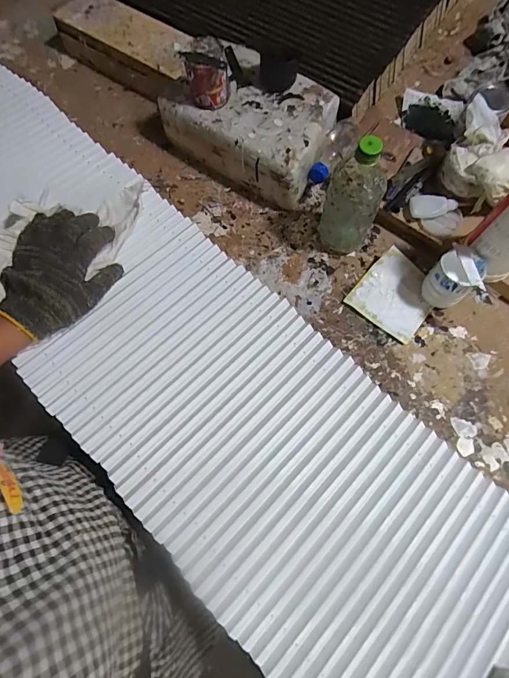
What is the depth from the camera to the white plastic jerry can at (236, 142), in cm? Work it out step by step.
Edges: (157, 105), (338, 105)
Actual span across the line of sight ≈ 30.7 cm
Apparent span = 338 − 157 = 181 px
Focal length ≈ 390 px
Depth = focal length × actual span / apparent span = 390 × 30.7 / 181 = 66.1 cm
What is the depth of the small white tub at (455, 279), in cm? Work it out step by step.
Edges: (426, 302), (476, 254)
Actual span across the line of sight ≈ 10.4 cm
Apparent span = √((476 − 426)² + (302 − 254)²) = 69 px
Depth = focal length × actual span / apparent span = 390 × 10.4 / 69 = 58.8 cm
